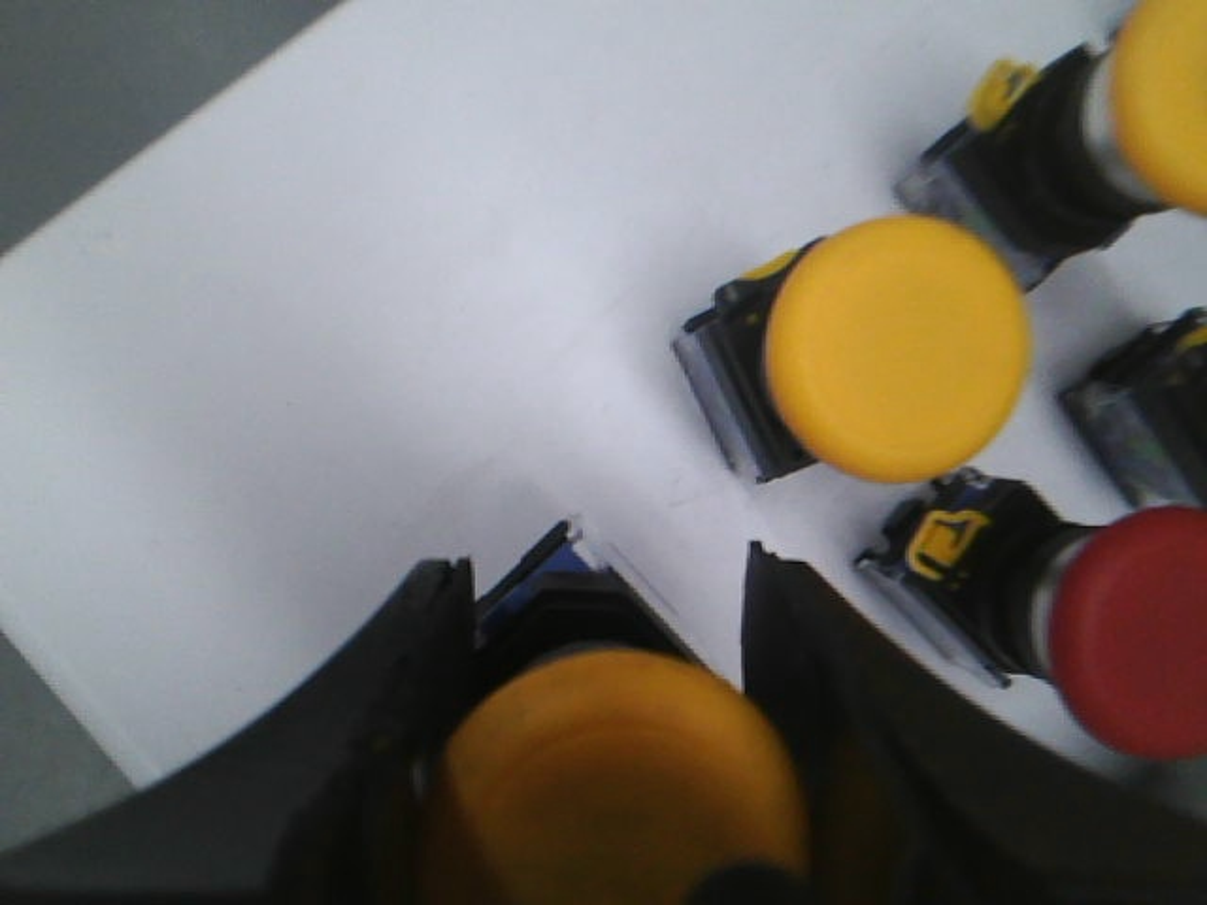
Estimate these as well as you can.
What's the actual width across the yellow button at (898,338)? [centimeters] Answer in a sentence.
The physical width of the yellow button at (898,338) comes out to 3.7 centimeters.
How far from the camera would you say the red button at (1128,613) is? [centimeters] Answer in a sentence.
The red button at (1128,613) appears at a camera distance of 13.6 centimeters.
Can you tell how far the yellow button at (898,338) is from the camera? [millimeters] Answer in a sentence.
The estimated depth of the yellow button at (898,338) from the camera is 131 millimeters.
